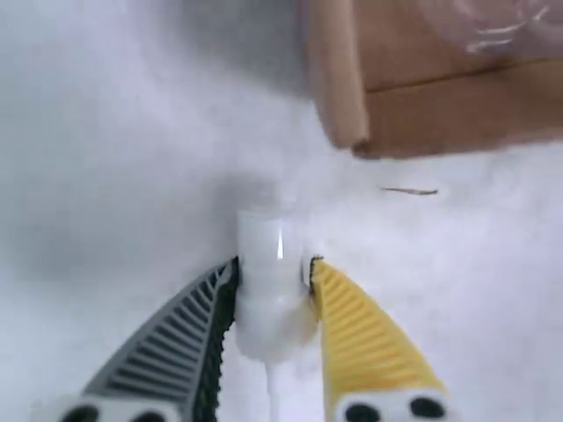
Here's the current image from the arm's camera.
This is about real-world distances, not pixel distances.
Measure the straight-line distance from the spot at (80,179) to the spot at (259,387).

9.4 cm

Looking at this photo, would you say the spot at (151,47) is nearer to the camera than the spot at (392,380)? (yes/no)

no

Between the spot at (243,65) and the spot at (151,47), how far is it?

2.5 cm

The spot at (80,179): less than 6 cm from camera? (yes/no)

no

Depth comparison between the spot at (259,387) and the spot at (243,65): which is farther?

the spot at (259,387)

